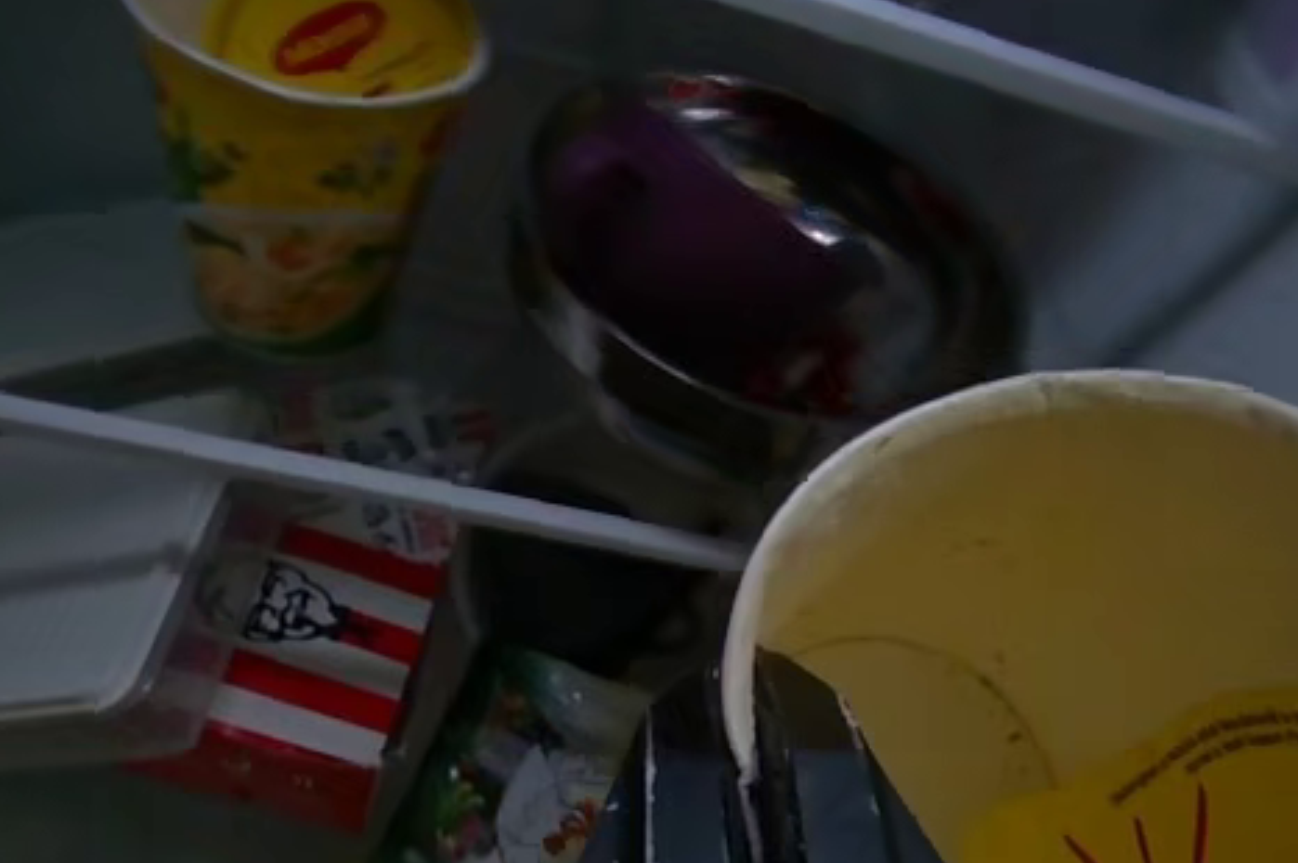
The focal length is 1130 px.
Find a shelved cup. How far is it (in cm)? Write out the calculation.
Pixel: (305, 121)
Endpoints: (170, 156), (485, 74)
Span in the image = sqrt((485 - 170)**2 + (156 - 74)**2) = 325 px
Physical span ~ 9.6 cm
Distance = focal length * physical span / span in the image = 1130 * 9.6 / 325 = 33.4 cm
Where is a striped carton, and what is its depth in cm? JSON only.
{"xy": [310, 650], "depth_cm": 50.8}
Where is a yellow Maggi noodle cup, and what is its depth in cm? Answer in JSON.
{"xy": [1132, 775], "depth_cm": 14.4}
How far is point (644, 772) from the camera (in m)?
0.087
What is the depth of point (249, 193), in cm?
33.6
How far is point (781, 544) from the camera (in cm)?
10.7
